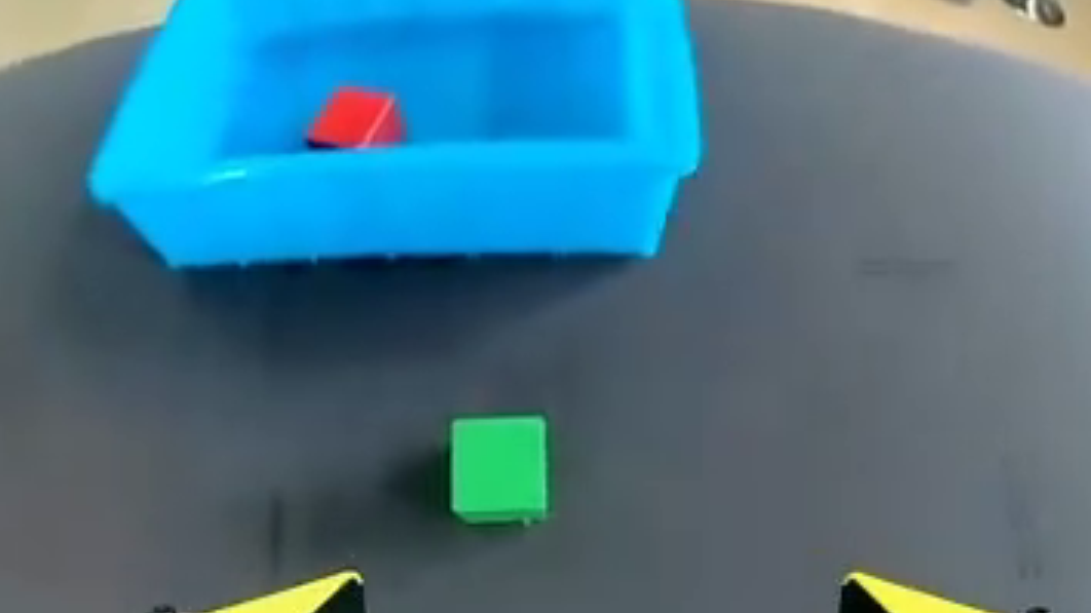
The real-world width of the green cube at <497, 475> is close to 1 in.
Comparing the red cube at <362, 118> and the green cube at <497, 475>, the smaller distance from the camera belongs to the green cube.
